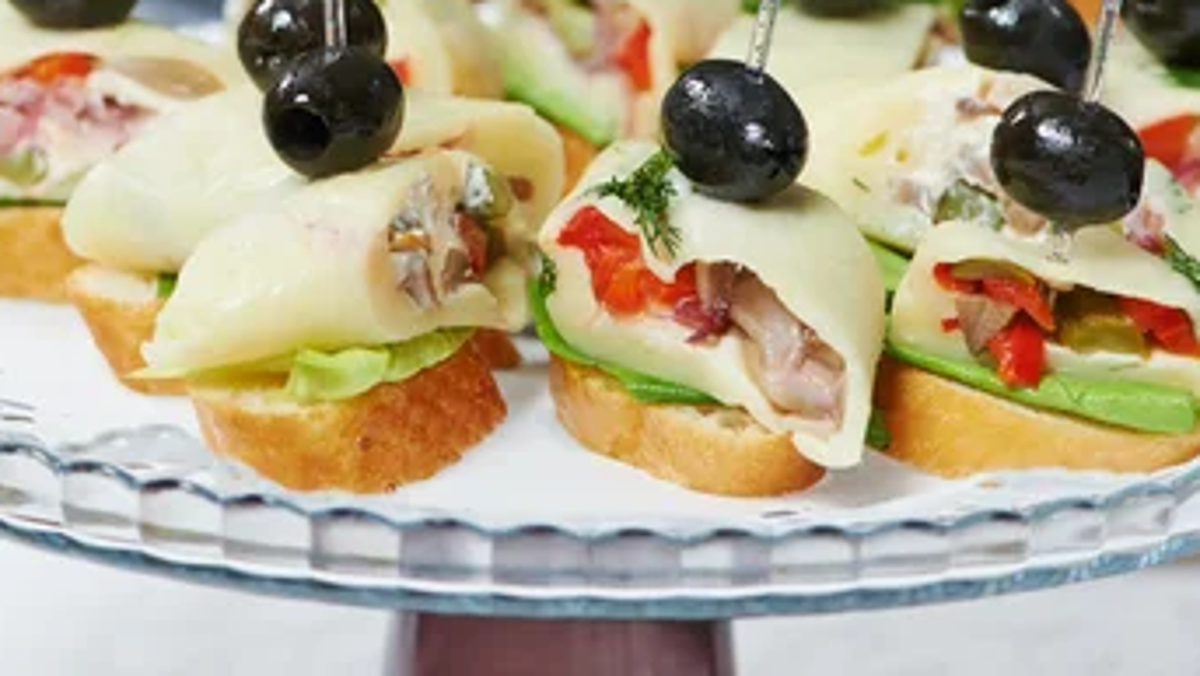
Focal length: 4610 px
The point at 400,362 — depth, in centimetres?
about 69.3 cm
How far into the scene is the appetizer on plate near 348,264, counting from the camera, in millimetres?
about 687 mm
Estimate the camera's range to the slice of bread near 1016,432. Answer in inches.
about 27.0 in
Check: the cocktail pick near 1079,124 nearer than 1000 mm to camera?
yes
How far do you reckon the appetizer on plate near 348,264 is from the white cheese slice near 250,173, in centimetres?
about 3.4 cm
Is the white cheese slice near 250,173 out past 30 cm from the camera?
yes
